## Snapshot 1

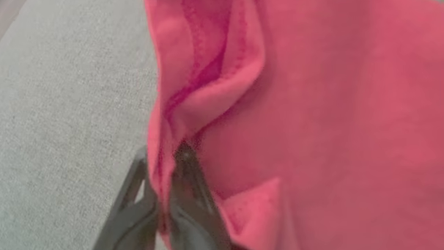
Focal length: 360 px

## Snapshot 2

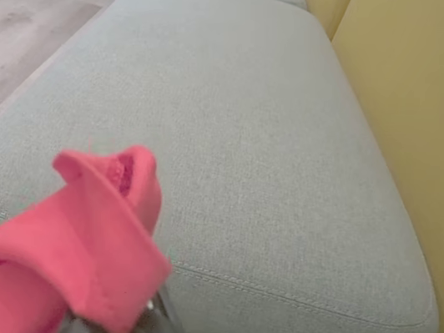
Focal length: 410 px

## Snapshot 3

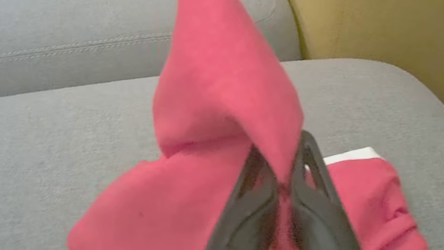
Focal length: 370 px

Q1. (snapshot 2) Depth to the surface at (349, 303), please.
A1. 41.3 cm.

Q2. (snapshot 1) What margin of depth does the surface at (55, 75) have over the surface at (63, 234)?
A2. 7.8 cm.

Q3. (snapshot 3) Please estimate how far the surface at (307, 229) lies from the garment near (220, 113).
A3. 4.3 cm.

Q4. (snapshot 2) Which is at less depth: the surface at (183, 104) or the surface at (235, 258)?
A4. The surface at (235, 258).

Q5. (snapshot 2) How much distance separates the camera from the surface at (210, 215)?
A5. 42.4 cm.

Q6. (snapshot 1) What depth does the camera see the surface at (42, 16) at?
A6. 37.3 cm.

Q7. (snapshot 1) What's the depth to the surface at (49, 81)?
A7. 29.4 cm.

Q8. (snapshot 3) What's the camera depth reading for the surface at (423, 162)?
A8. 30.5 cm.

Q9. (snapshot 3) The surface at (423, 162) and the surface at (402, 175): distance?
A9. 3.0 cm.

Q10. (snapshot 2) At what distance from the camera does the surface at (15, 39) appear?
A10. 148.7 cm.

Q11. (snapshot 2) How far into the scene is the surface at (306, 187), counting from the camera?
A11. 50.6 cm.

